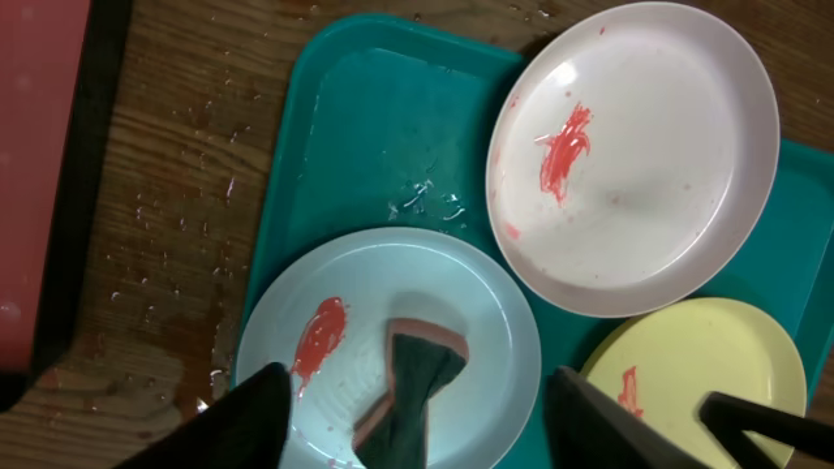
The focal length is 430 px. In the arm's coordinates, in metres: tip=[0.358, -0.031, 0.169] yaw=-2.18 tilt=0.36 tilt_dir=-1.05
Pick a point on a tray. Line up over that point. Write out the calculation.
Tray: at (400, 85)
Where the gripper would land: (372, 254)
Gap right in the image ≈ 0.017 m
Gap up in the image ≈ 0.102 m
Image right, in the arm's axes = (cos(yaw), sin(yaw)) = (cos(-2.18), sin(-2.18)) = (-0.572, -0.820)
Image up, in the arm's axes = (-sin(yaw), cos(yaw)) = (0.820, -0.572)
Move = gap right * image right + gap up * image up = 0.017 * (-0.572, -0.820) + 0.102 * (0.820, -0.572) = (0.074, -0.072) m
New position = tip + move = (0.358, -0.031) + (0.074, -0.072) = (0.432, -0.103) m
Distance to move = sqrt(0.074^2 + (-0.072)^2) = 0.103 m
Already lined up (within 0.02 m)? 0.103 >= 0.02, so no
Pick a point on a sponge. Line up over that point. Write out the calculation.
Sponge: at (426, 351)
Where the gripper would land: (372, 254)
Gap right in the image ≈ 0.030 m
Gap up in the image ≈ -0.052 m
Image right, in the arm's axes = (cos(yaw), sin(yaw)) = (cos(-2.18), sin(-2.18)) = (-0.572, -0.820)
Image up, in the arm's axes = (-sin(yaw), cos(yaw)) = (0.820, -0.572)
Move = gap right * image right + gap up * image up = 0.030 * (-0.572, -0.820) + (-0.052) * (0.820, -0.572) = (-0.060, 0.005) m
New position = tip + move = (0.358, -0.031) + (-0.060, 0.005) = (0.298, -0.026) m
Distance to move = sqrt((-0.060)^2 + 0.005^2) = 0.060 m
Already lined up (within 0.02 m)? 0.060 >= 0.02, so no
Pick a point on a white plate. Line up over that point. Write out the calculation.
White plate: at (613, 252)
Where the gripper would land: (372, 254)
Gap right in the image ≈ 0.161 m
Gap up in the image ≈ -0.001 m
Image right, in the arm's axes = (cos(yaw), sin(yaw)) = (cos(-2.18), sin(-2.18)) = (-0.572, -0.820)
Image up, in the arm's axes = (-sin(yaw), cos(yaw)) = (0.820, -0.572)
Move = gap right * image right + gap up * image up = 0.161 * (-0.572, -0.820) + (-0.001) * (0.820, -0.572) = (-0.093, -0.131) m
New position = tip + move = (0.358, -0.031) + (-0.093, -0.131) = (0.265, -0.162) m
Distance to move = sqrt((-0.093)^2 + (-0.131)^2) = 0.161 m
Already lined up (within 0.02 m)? 0.161 >= 0.02, so no
